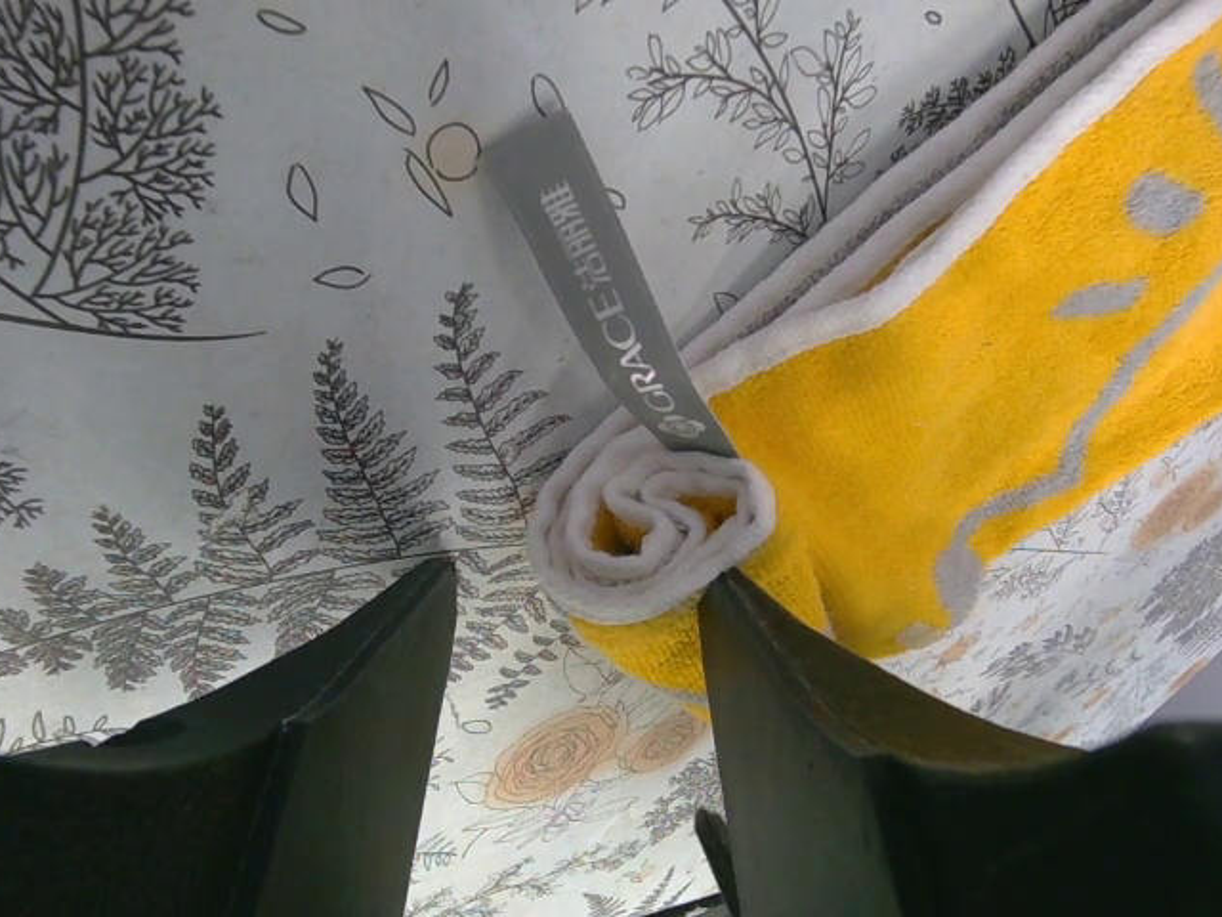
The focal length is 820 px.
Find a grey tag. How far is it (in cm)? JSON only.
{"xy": [547, 180], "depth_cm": 11.0}
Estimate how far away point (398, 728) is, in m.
0.108
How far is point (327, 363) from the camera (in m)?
0.113
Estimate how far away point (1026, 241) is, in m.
0.142
